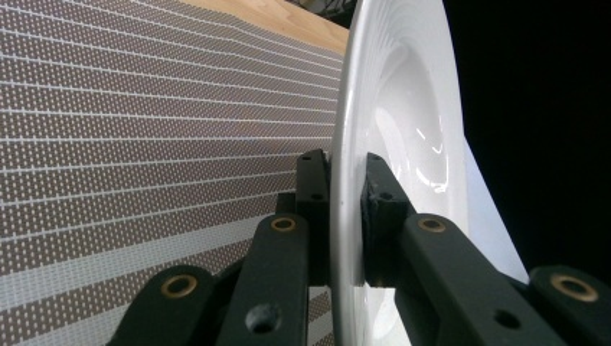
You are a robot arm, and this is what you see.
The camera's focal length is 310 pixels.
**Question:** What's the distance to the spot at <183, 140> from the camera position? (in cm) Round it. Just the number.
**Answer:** 17

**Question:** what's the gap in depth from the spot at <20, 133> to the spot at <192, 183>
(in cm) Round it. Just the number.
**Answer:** 4

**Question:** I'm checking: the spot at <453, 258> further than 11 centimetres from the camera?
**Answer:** no

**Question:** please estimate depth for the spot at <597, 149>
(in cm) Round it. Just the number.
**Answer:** 84

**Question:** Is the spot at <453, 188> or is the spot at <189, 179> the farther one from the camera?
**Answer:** spot at <453, 188>

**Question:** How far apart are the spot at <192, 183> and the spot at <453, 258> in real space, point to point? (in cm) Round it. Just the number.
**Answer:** 13

